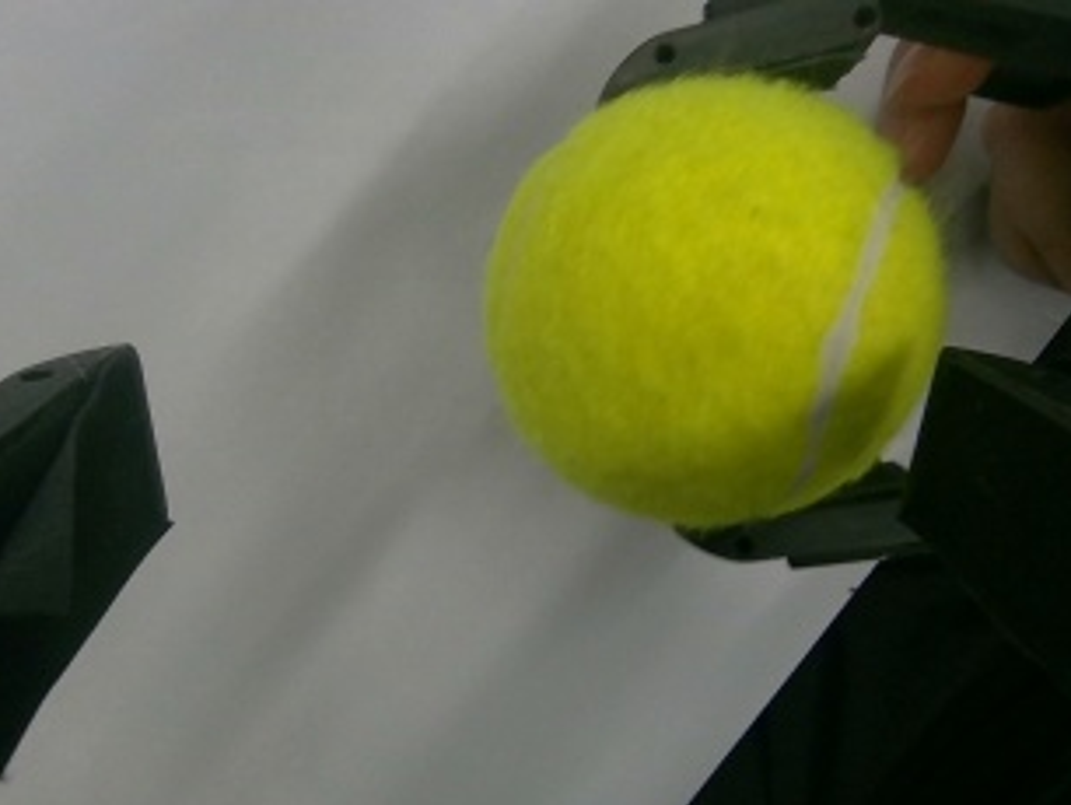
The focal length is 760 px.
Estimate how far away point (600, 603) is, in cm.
20.0
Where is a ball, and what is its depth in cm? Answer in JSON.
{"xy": [712, 295], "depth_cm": 9.4}
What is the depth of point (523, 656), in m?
0.199
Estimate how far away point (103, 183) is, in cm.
16.9
